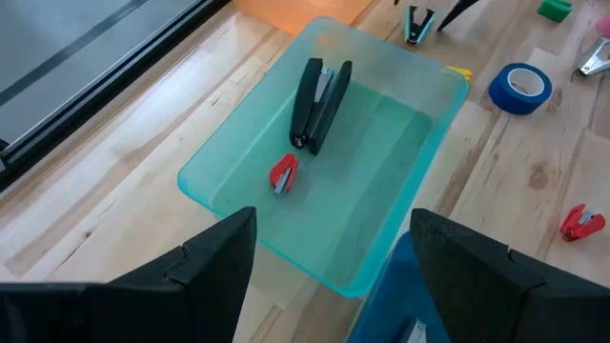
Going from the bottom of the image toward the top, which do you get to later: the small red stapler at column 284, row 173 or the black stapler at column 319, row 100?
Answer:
The black stapler
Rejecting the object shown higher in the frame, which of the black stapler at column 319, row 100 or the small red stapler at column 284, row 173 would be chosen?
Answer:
The small red stapler
